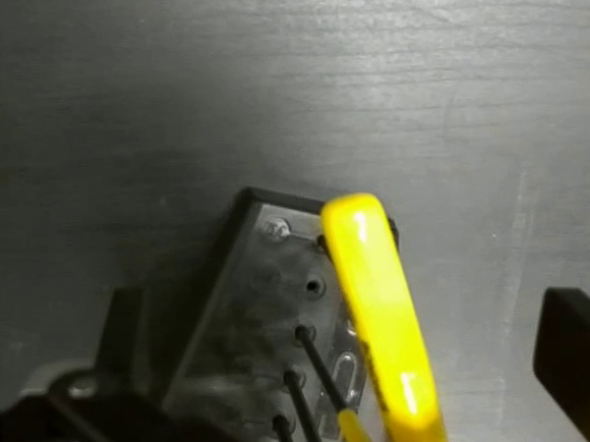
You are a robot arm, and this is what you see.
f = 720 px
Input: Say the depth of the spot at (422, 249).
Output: 28 cm
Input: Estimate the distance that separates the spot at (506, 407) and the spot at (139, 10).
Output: 21 cm
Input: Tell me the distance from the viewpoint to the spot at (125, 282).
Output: 26 cm
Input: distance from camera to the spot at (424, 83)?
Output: 26 cm
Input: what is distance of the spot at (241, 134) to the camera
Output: 25 cm
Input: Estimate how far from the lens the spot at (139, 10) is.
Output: 23 cm
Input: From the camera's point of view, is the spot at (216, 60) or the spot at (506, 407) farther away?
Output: the spot at (506, 407)
